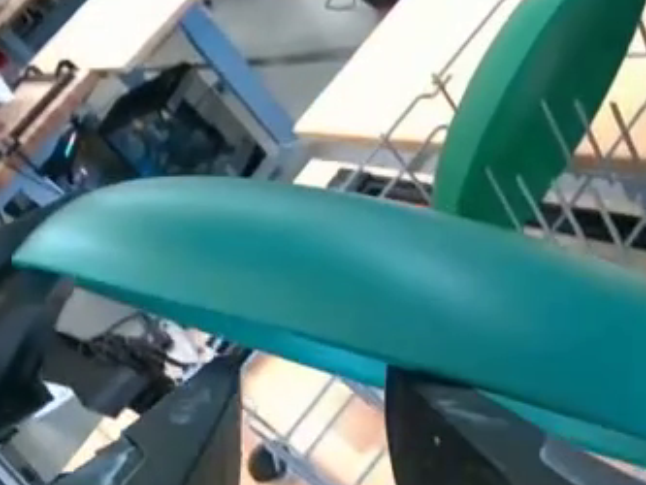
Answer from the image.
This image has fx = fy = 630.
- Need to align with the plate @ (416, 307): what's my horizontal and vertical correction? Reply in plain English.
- That's 0.6 inches to the right and 0.6 inches up.
